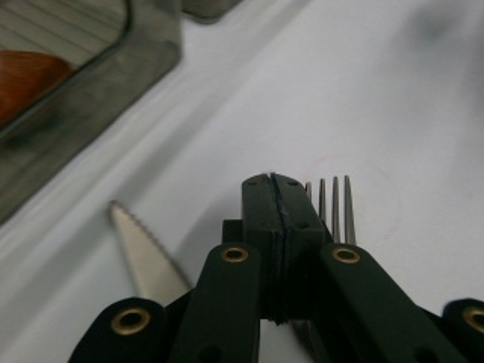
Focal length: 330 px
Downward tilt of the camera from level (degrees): 60
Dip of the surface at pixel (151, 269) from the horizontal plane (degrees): 6
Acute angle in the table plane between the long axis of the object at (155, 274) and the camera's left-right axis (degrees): 51
